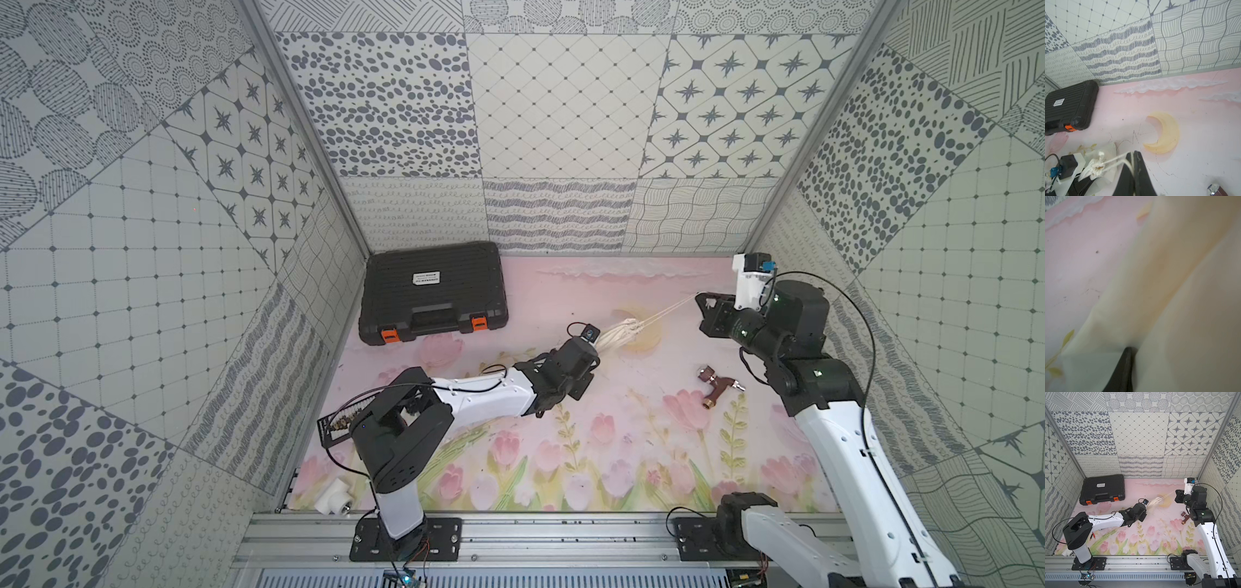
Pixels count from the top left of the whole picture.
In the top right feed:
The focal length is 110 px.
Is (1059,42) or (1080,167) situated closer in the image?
(1080,167)

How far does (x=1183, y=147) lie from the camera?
378 mm

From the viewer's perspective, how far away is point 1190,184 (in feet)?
1.061

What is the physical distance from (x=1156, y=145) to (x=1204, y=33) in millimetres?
430

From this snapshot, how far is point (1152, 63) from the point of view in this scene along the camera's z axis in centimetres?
56.1

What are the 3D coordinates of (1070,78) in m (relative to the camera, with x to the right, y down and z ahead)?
(-0.517, -0.127, 0.727)

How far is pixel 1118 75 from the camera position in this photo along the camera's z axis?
2.139 feet

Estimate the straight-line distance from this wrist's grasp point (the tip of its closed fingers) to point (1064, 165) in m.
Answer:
0.217

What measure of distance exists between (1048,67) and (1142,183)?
0.890 metres

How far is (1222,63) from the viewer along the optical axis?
0.533 meters

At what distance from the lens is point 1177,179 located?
336mm

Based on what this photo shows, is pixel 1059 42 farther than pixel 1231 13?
Yes

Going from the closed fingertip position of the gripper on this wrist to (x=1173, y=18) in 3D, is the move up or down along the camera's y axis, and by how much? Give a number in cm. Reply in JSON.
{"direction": "up", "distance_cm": 31.6}

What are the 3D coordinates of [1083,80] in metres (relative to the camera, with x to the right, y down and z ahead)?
(-0.419, -0.117, 0.727)

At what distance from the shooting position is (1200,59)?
1.719 ft

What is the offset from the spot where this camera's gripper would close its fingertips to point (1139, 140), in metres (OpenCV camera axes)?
(-0.005, 0.103, 0.334)

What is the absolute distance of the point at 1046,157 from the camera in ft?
1.648

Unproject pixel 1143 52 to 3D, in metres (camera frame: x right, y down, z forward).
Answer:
(-0.001, -0.201, 0.516)

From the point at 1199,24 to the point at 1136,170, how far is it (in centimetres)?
49.2

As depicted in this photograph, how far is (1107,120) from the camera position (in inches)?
20.61

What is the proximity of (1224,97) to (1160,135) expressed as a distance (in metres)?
0.273

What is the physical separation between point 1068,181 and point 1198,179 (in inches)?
12.97

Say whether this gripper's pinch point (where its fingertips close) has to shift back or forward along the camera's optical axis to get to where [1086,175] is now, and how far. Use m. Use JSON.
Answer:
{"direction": "forward", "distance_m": 0.203}

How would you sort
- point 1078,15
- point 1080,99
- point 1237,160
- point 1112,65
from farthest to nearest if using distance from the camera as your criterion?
point 1112,65, point 1080,99, point 1078,15, point 1237,160

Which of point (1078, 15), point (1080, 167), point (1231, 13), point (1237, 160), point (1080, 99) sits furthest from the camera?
point (1080, 99)

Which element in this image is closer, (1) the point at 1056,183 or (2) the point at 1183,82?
(1) the point at 1056,183

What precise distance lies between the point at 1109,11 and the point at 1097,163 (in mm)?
489
